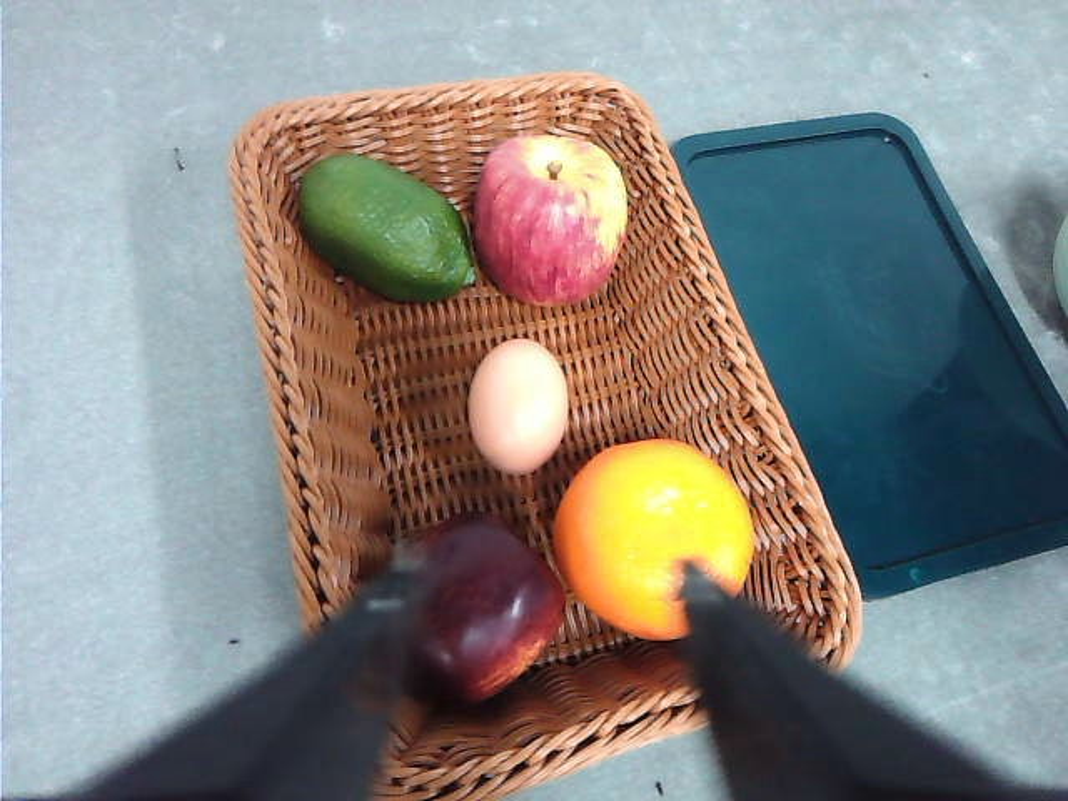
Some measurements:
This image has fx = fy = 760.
<question>What is the 3D position of the small egg relative to the camera, given as x, y, z in centimeters with axes x right, y down, z forward?</question>
<answer>(-1.6, 0.0, 31.4)</answer>
<question>Taking the camera as the origin, where is the red-yellow apple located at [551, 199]? Express it as x, y, z in centimeters along x right, y down, z forward.</question>
<answer>(-0.2, -8.4, 31.9)</answer>
